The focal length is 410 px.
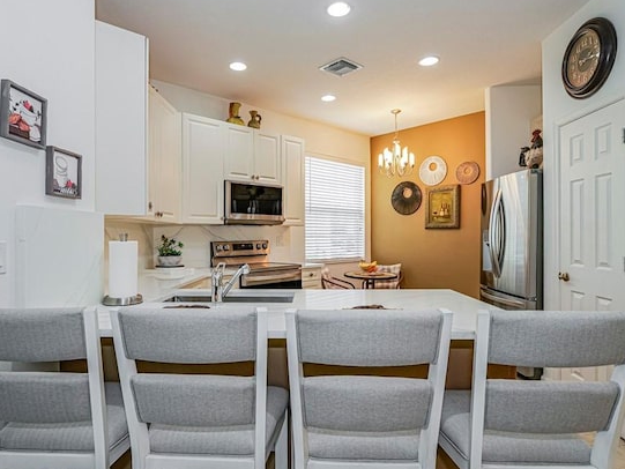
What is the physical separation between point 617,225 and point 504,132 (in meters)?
1.92

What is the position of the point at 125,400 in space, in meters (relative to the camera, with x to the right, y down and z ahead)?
(-0.55, 0.48, 1.19)

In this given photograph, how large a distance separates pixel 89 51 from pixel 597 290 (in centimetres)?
329

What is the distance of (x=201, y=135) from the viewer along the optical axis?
12.7ft

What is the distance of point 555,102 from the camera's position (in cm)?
311

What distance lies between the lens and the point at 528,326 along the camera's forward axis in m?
1.10

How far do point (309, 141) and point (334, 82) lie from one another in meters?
1.53

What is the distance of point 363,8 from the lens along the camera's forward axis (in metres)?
2.65

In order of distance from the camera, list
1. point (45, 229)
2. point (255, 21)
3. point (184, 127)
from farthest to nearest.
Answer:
point (184, 127)
point (255, 21)
point (45, 229)

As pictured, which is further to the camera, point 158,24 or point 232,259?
point 232,259

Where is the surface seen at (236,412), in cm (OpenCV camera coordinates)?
(-22, 51, 119)

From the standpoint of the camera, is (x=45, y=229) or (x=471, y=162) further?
(x=471, y=162)

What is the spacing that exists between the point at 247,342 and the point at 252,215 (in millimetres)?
3260

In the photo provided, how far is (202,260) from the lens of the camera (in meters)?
4.33

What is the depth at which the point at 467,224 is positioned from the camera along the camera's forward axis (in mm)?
5160

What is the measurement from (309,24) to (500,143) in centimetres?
235

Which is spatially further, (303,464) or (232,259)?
(232,259)

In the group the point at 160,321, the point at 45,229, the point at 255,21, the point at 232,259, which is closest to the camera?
the point at 160,321

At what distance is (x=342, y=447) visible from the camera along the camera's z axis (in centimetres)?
123

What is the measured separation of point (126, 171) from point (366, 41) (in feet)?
6.75

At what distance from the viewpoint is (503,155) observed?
13.5 feet

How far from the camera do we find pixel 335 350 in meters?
1.10

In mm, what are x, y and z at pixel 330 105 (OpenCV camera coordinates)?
(214, -1532, 4770)
